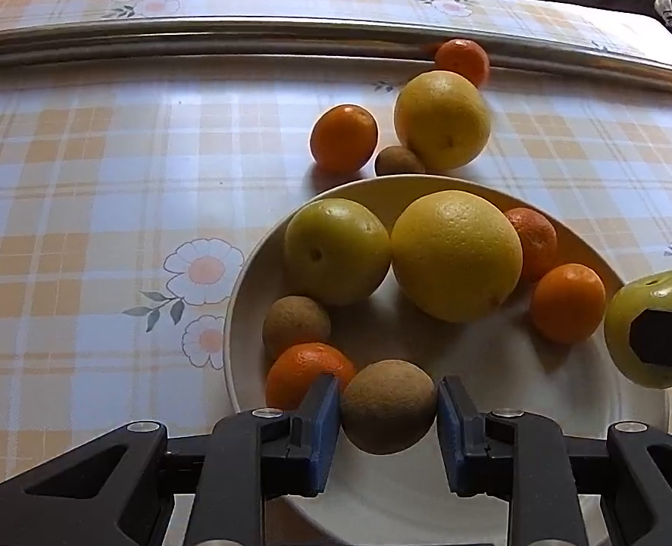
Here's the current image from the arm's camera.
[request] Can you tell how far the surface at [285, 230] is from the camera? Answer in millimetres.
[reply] About 248 mm from the camera.
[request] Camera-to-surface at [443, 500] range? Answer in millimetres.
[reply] The surface at [443, 500] sits about 207 mm away.
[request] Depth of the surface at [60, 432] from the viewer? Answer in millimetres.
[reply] The surface at [60, 432] sits about 207 mm away.
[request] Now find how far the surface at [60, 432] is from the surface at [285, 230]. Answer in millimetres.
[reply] Straight line: 131 mm.
